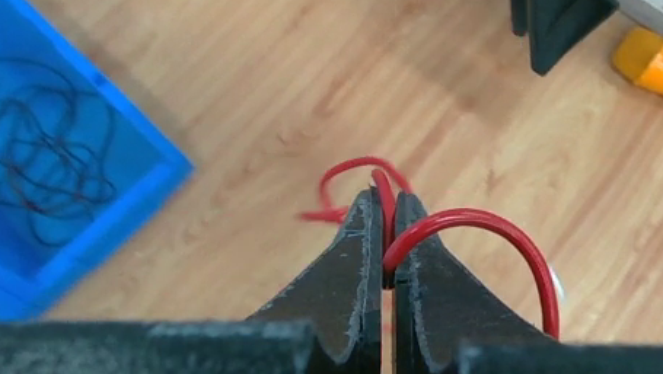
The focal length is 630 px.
> Work out how far the surface at (x=448, y=165) is from the camera's viewpoint.
Somewhere near 543 millimetres.
> Where along the depth axis is the surface at (x=134, y=237), counting from the camera?
The camera is 552 millimetres from the surface at (x=134, y=237).
> What's the camera's distance to the surface at (x=427, y=136)?
I'd say 553 millimetres.
